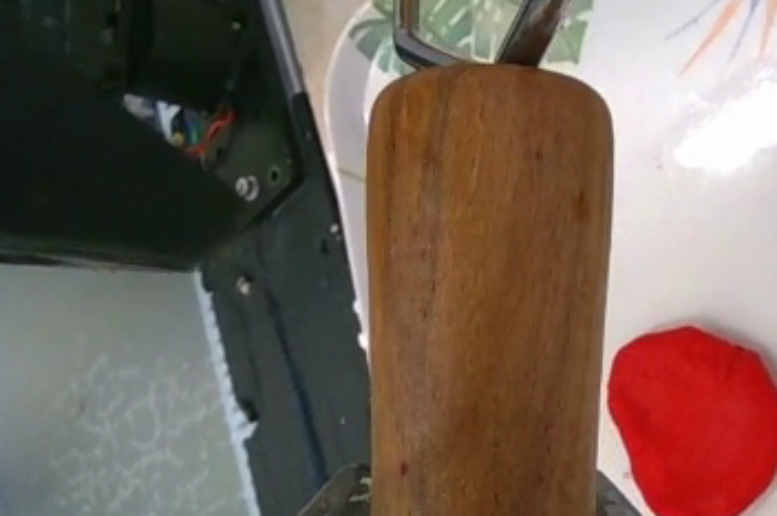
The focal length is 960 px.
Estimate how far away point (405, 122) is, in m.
0.103
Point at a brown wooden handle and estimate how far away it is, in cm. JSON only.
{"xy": [493, 140], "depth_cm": 10.0}
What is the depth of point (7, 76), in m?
0.159
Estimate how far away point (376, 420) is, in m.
0.107
